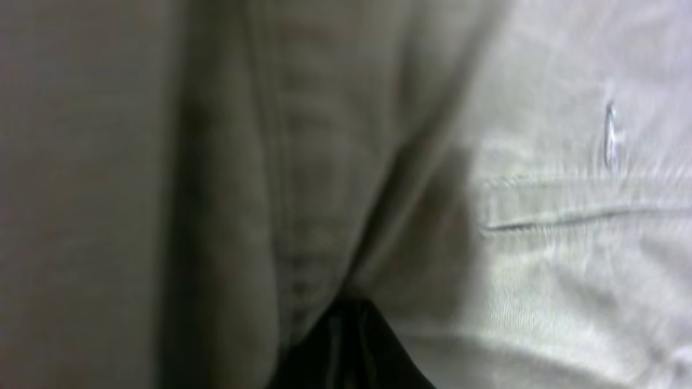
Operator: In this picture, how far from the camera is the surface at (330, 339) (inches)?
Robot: The depth is 2.9 inches.
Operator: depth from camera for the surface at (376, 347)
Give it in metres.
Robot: 0.067 metres, roughly.
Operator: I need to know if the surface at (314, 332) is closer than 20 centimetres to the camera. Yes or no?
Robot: yes
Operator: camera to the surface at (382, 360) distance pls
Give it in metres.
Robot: 0.062 metres or so.
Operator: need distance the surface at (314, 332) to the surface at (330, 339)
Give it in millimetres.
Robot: Looks like 4 millimetres.
